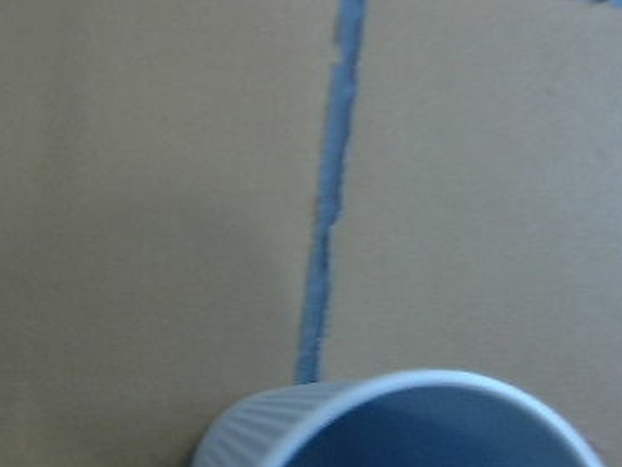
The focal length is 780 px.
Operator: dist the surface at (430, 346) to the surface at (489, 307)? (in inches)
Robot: about 1.0 inches
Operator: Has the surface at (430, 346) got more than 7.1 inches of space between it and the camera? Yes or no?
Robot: yes
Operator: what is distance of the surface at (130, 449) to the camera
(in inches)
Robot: about 9.3 inches
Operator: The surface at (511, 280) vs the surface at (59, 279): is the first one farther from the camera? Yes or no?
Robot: yes
